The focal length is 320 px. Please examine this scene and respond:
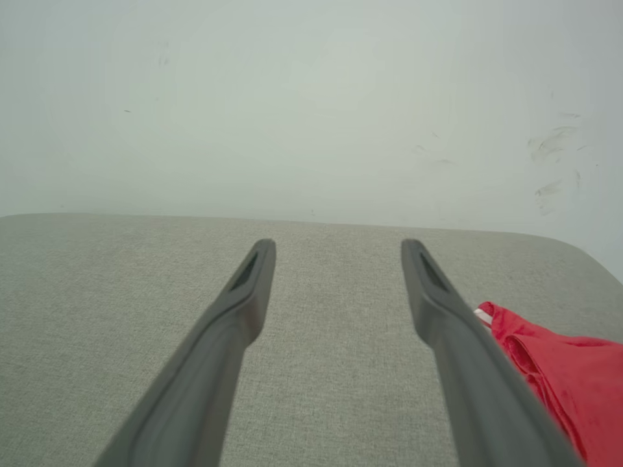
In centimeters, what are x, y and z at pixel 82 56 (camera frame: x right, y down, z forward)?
(-45.5, -35.3, 64.0)

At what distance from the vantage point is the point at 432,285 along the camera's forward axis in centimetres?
8.7

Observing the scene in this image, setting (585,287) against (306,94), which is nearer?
(585,287)

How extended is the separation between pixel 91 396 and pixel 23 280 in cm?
24.4

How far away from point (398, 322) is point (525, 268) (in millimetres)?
217

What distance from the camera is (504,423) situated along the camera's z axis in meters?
0.06

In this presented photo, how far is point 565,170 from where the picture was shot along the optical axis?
0.57m

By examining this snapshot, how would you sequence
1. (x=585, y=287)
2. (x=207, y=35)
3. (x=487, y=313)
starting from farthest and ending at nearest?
1. (x=207, y=35)
2. (x=585, y=287)
3. (x=487, y=313)

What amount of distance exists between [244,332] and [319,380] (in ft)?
0.70

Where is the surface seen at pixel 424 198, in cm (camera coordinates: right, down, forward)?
(23.7, -7.5, 64.7)

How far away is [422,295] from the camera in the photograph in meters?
0.09

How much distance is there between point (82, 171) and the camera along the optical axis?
76.7 centimetres

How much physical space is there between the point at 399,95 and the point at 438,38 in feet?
0.35

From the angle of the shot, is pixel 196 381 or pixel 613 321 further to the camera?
pixel 613 321

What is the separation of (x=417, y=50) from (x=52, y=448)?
0.67 meters

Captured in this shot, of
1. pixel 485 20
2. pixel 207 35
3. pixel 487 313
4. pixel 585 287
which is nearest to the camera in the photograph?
pixel 487 313

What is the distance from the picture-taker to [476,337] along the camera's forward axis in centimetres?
7.2

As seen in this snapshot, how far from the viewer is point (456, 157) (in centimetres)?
59.8

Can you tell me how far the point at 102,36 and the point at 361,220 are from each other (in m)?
0.62

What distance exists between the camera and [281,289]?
14.62 inches

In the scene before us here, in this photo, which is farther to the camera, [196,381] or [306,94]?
[306,94]

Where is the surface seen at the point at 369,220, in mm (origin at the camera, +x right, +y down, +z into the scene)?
(129, -29, 696)

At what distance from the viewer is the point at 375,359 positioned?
0.932ft
